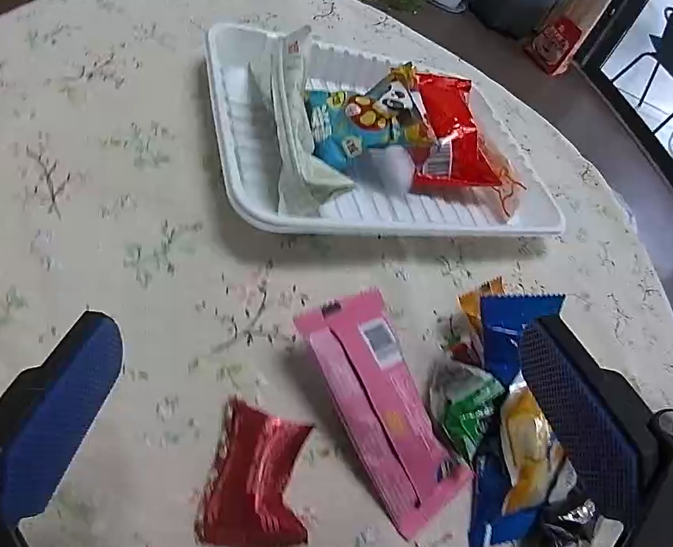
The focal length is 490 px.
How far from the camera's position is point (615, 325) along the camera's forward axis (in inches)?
15.64

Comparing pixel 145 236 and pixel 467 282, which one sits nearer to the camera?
pixel 145 236

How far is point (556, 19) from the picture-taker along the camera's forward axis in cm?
215.1

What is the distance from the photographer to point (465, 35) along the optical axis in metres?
1.971

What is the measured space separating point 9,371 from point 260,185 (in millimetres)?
197

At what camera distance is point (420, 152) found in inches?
15.01

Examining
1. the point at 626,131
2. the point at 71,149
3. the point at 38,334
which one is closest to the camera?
the point at 38,334

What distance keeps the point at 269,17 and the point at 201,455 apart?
1.408 ft

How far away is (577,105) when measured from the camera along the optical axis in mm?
2087

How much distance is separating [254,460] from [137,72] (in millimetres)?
296

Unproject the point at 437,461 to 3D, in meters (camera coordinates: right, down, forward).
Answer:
(0.051, 0.097, 0.232)

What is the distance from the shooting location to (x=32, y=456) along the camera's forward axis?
2.64 inches

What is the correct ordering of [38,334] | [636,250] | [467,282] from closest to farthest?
1. [38,334]
2. [467,282]
3. [636,250]

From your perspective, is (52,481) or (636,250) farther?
(636,250)

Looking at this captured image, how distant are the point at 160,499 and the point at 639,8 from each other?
10.108 ft

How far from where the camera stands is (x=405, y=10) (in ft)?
6.082

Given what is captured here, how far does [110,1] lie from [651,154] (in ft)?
8.691

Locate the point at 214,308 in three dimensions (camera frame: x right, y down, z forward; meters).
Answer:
(-0.066, 0.021, 0.261)

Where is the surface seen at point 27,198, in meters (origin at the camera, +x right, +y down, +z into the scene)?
(-0.179, -0.036, 0.240)

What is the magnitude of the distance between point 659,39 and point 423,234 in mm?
2926

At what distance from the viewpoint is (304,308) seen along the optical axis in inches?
11.19

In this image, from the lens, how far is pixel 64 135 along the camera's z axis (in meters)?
0.274

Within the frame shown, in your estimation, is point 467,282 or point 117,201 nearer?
point 117,201
